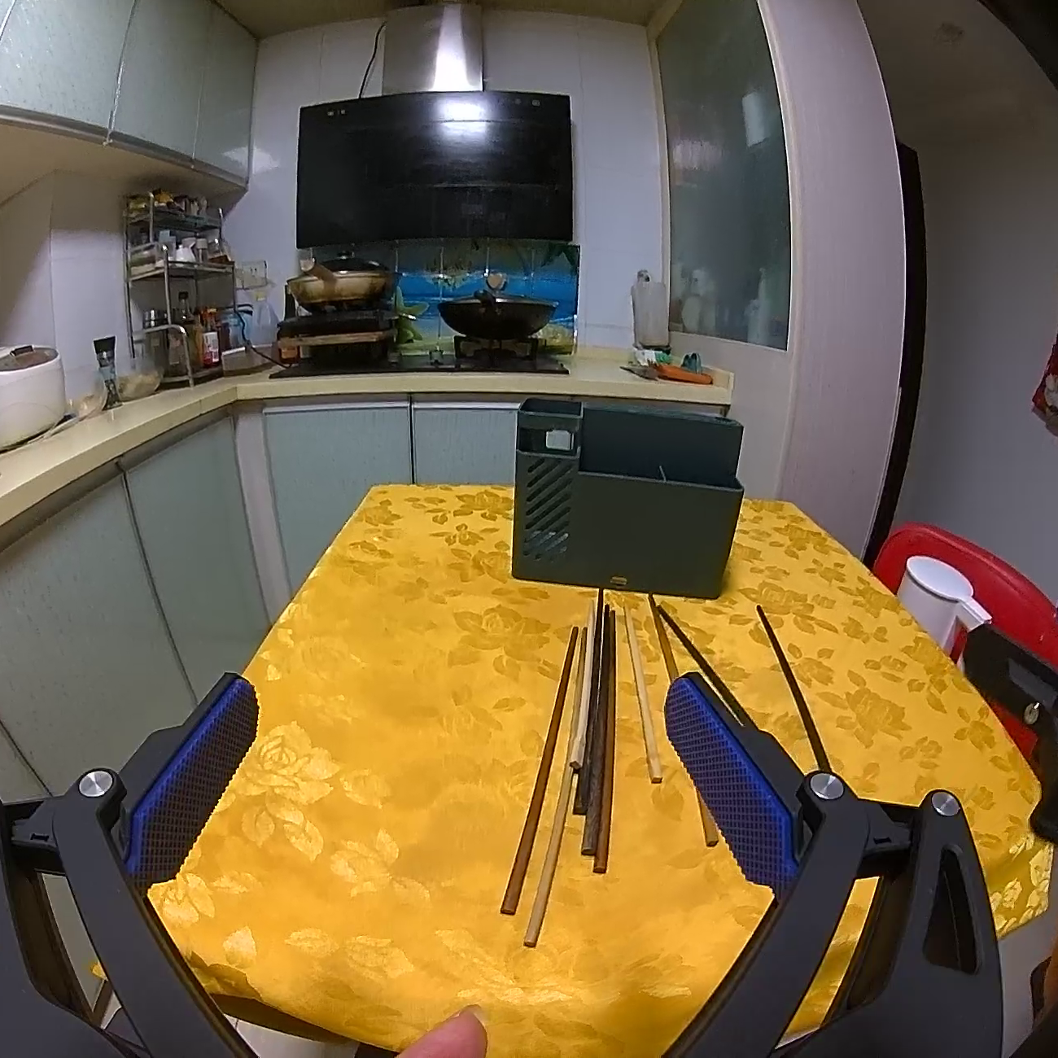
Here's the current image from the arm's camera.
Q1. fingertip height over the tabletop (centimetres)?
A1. The tool tip's height over the tabletop is 15.8 cm.

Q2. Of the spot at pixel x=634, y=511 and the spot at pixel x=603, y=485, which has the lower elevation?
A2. Of the spot at pixel x=634, y=511 and the spot at pixel x=603, y=485, the spot at pixel x=634, y=511 is lower.

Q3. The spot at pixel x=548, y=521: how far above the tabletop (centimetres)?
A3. Relative to the tabletop, the height of the spot at pixel x=548, y=521 is 6.4 cm.

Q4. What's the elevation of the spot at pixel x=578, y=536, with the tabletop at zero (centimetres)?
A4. Relative to the tabletop, the height of the spot at pixel x=578, y=536 is 5.2 cm.

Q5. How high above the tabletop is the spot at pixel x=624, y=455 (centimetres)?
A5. Measured up from the tabletop, the spot at pixel x=624, y=455 is at 12.1 cm.

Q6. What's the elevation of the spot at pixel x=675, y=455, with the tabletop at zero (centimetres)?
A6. Relative to the tabletop, the height of the spot at pixel x=675, y=455 is 12.6 cm.

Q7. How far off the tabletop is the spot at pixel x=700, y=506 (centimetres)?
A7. The spot at pixel x=700, y=506 is 9.5 cm above the tabletop.

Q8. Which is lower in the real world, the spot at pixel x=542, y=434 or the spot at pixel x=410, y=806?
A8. The one that's lower is the spot at pixel x=410, y=806.

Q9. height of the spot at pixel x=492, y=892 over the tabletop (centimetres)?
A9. The spot at pixel x=492, y=892 is 0.0 cm above the tabletop.

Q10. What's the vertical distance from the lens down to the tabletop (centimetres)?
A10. The lens's height over the tabletop is 24.6 cm.

